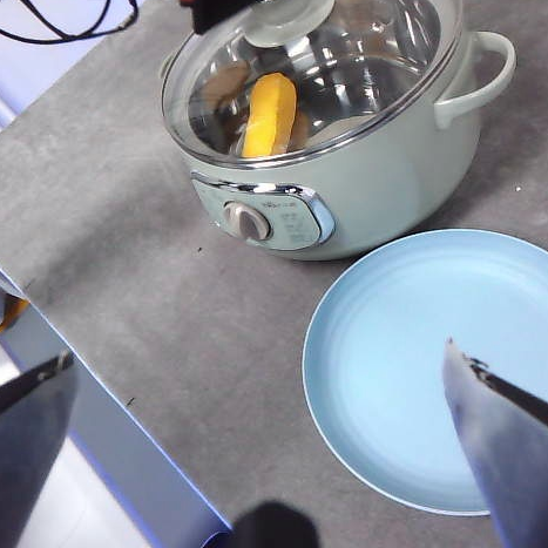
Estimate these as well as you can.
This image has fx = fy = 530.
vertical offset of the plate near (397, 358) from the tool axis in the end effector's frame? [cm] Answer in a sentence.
The gripper's vertical error to the plate near (397, 358), expressed in its own frame, is 13.0 cm down.

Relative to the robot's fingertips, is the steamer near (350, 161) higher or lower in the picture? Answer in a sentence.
In the picture, the steamer near (350, 161) appears higher than the robot's fingertips.

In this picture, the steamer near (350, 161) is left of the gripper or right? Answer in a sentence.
In this image, the steamer near (350, 161) sits on the gripper's right.

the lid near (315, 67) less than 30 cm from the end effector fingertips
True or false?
False.

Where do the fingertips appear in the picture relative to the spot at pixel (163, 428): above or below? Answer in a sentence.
The fingertips appear above the spot at pixel (163, 428) in the picture.

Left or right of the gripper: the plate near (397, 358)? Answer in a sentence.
To line up with the plate near (397, 358), the gripper must shift right.

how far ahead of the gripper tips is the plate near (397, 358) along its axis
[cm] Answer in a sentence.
The forward distance from the fingertips along the tool axis to the plate near (397, 358) is 21.8 cm.

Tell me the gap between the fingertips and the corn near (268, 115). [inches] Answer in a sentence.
The separation between the fingertips and the corn near (268, 115) measures 14.7 in.

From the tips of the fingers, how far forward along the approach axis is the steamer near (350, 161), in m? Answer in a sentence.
Projected onto the approach axis, the distance from the fingertips to the steamer near (350, 161) comes to 0.235 m.

